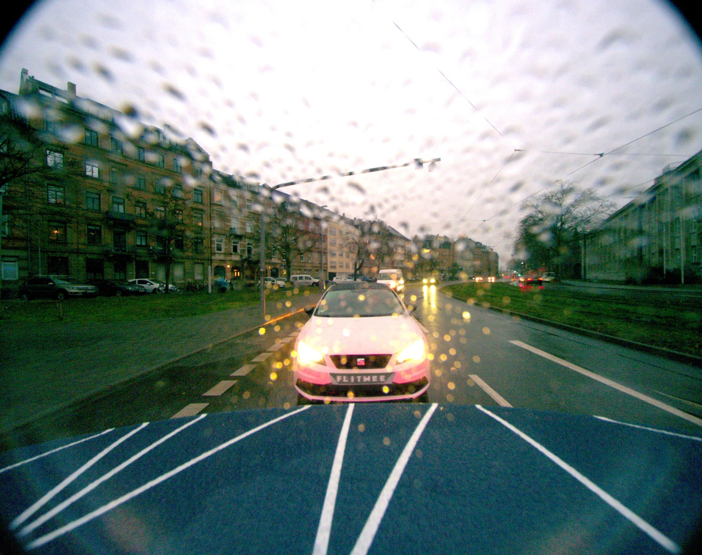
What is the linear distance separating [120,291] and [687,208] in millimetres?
53183

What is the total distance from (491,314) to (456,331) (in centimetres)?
385

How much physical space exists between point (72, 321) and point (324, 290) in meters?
20.5

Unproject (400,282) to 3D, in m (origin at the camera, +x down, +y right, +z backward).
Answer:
(0.25, 4.89, -25.12)

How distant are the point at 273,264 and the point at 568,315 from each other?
4277 cm

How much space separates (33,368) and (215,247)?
3573cm

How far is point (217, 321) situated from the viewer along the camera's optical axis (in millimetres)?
9442

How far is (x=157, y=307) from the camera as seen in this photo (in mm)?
13445

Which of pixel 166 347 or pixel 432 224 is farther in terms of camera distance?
pixel 432 224

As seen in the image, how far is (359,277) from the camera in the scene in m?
47.8

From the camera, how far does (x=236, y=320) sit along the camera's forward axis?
9537 millimetres

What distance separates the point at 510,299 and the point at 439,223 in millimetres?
8487

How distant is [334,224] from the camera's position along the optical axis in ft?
198

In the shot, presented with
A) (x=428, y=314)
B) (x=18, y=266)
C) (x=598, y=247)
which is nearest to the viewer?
(x=428, y=314)

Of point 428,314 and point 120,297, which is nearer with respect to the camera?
point 428,314

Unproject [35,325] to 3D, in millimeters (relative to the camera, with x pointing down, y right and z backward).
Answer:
(1507, -10601, -8246)

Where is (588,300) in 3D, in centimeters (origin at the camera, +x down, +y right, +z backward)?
(113, 1324, -1385)

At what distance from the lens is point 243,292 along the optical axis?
77.3 feet

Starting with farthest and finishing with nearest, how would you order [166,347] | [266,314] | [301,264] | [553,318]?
[301,264] → [266,314] → [553,318] → [166,347]

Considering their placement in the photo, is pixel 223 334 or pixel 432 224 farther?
pixel 432 224

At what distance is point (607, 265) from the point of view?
52.4 metres

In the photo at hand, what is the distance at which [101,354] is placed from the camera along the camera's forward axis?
5395 millimetres

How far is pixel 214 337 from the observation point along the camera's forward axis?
7246 mm
